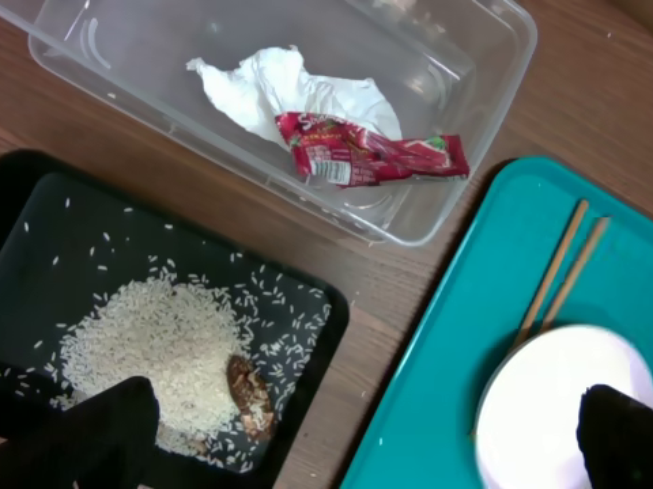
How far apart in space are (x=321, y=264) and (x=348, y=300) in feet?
0.129

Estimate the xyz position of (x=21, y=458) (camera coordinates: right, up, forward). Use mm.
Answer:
(-42, -30, 65)

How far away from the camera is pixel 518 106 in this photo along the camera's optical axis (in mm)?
395

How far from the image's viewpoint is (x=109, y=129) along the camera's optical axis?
1.187 ft

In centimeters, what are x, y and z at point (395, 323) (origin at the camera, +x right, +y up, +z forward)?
(6.1, -7.0, 38.3)

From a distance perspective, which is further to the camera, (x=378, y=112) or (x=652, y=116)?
(x=652, y=116)

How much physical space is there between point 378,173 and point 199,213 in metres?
0.154

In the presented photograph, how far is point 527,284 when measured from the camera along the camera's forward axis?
392 mm

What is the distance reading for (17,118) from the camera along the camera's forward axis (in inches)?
14.01

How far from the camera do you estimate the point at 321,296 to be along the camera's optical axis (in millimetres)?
376

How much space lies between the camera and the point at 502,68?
0.307m

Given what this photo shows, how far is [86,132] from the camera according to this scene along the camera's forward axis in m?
0.360

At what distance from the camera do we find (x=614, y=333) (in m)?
0.399

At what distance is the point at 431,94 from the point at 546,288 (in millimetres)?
207

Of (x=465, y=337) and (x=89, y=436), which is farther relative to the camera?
(x=465, y=337)

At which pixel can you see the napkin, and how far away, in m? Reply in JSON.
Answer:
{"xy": [260, 82], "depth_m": 0.328}

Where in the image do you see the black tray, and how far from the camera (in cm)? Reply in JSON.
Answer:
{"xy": [15, 231], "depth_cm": 35.3}

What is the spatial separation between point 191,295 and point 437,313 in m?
0.207
